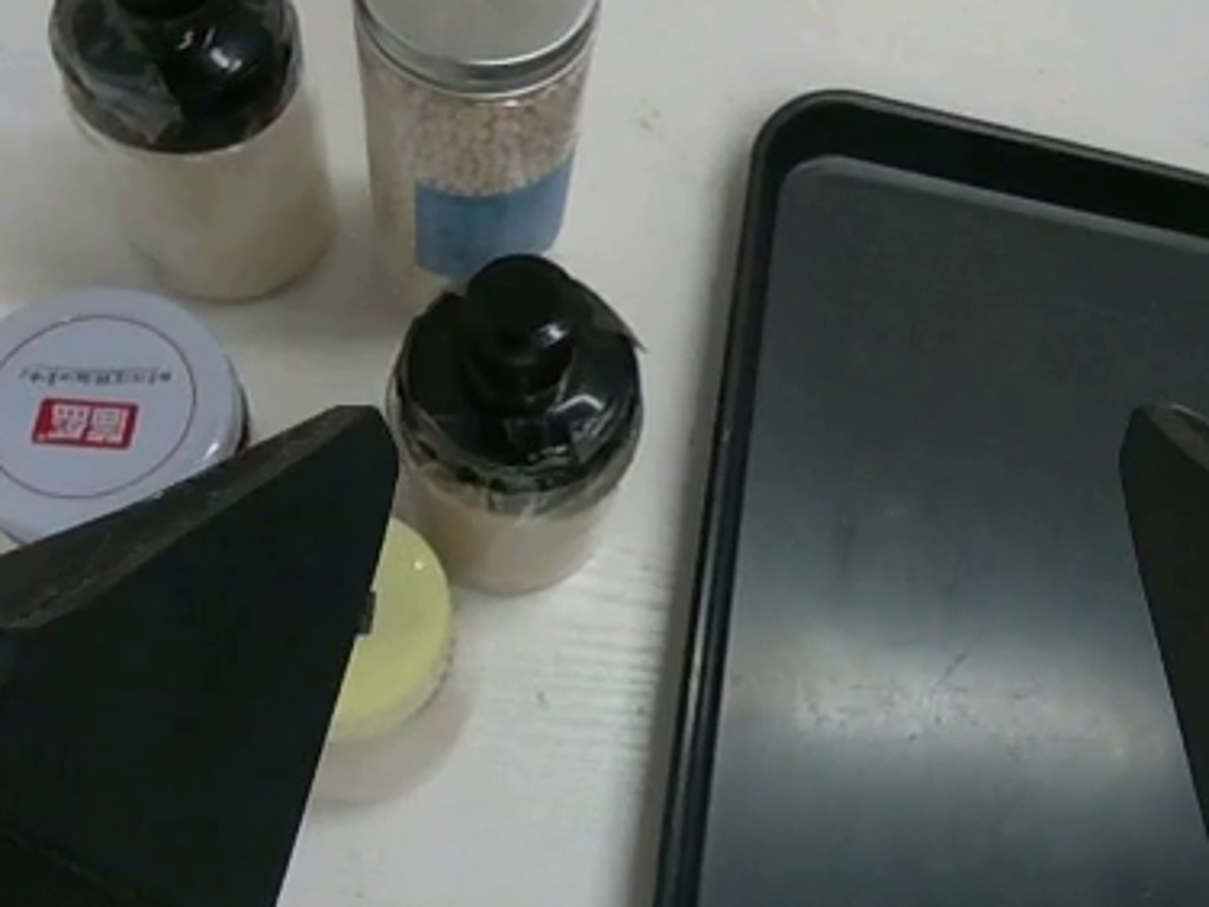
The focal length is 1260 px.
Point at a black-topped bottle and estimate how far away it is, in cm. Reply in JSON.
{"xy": [184, 88], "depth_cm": 30.9}
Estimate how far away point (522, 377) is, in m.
0.284
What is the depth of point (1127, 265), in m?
0.495
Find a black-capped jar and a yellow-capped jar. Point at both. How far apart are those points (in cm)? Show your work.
Black-capped jar: at (522, 426), depth ≈ 29.2 cm
Yellow-capped jar: at (397, 638), depth ≈ 27.0 cm
Difference across the image ≈ 4.9 cm
Depth difference = 29.2 - 27.0 = 2.2 cm
Total distance = √(difference across the image² + depth difference²) = √(4.9² + 2.2²) = 5.4 cm
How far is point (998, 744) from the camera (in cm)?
40.1
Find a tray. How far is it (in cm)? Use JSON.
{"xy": [1030, 152], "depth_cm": 48.1}
